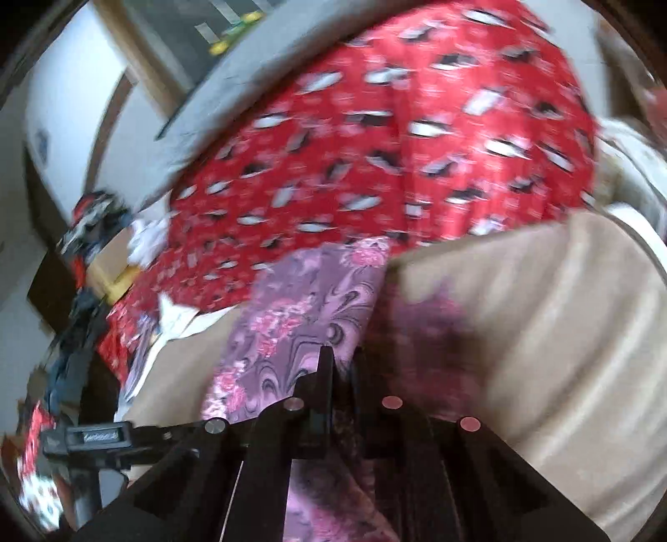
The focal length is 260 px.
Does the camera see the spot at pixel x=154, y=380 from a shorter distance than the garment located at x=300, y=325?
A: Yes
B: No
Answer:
B
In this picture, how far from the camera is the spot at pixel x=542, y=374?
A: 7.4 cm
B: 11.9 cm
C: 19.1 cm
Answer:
B
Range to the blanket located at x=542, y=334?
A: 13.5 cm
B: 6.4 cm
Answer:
A
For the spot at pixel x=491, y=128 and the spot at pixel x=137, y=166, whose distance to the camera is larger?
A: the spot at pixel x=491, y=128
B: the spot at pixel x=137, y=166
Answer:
B
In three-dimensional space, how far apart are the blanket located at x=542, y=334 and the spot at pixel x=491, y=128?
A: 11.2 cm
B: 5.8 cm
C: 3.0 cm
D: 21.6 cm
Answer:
D
